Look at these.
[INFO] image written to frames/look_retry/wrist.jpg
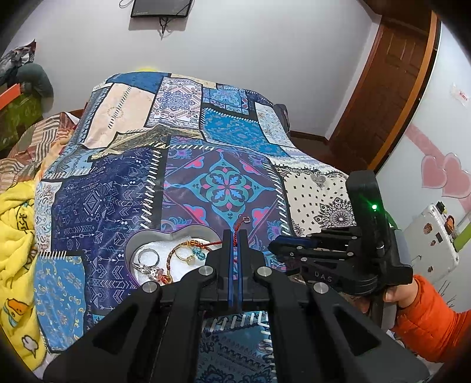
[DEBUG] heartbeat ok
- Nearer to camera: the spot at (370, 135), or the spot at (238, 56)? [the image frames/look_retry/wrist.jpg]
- The spot at (238, 56)
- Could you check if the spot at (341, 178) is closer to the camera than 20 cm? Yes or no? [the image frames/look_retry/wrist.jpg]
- No
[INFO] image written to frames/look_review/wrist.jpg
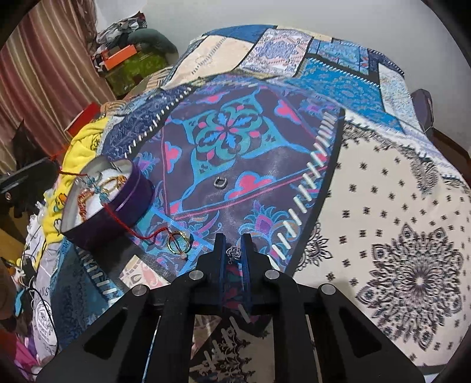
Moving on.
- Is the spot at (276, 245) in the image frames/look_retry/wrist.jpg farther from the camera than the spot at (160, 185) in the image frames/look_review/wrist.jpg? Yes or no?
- Yes
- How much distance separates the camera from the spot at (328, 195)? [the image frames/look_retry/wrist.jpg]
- 34.6 cm
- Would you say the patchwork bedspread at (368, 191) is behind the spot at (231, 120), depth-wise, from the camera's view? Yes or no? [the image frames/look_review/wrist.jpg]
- No
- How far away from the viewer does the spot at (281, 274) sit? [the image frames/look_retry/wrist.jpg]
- 7.6 cm
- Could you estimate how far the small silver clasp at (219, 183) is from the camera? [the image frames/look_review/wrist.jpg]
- 15.3 cm
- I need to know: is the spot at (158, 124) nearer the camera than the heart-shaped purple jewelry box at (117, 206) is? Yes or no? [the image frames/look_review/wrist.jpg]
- No
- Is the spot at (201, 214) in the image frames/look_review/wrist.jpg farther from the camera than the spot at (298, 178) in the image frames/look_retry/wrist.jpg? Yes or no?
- No
